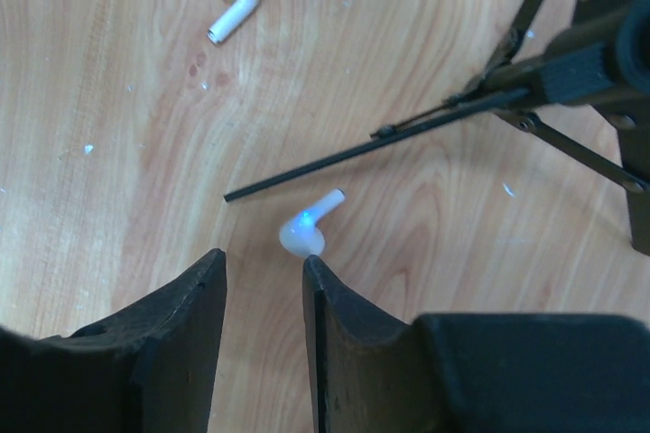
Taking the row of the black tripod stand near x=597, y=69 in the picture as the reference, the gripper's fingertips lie below it.
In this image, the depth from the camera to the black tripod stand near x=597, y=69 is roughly 9 cm.
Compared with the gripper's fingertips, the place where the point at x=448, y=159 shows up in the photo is higher.
